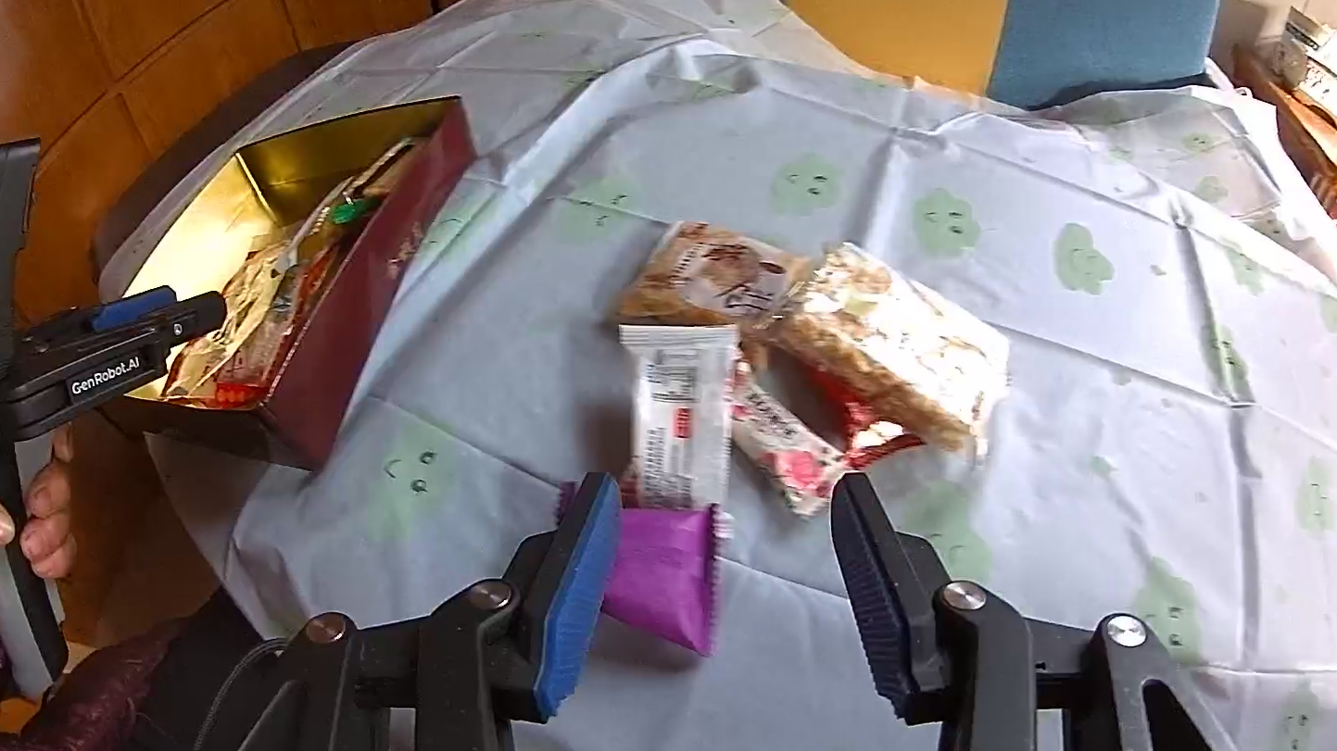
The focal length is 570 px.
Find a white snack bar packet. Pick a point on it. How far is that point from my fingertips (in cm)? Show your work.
Where the fingertips would meet: at (729, 490), depth ≈ 12.9 cm
White snack bar packet: at (683, 366), depth ≈ 24.0 cm
Ahead = object depth − fingertip depth = 24.0 − 12.9 = 11.1 cm
Right of the fingertips ≈ -1.8 cm
Down from the fingertips ≈ -2.3 cm
Distance = √(ahead² + right² + down²) = √(11.1² + (-1.8)² + (-2.3)²) = 11.5 cm
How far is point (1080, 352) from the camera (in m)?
0.28
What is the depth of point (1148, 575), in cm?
19.1
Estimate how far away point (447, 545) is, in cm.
20.7
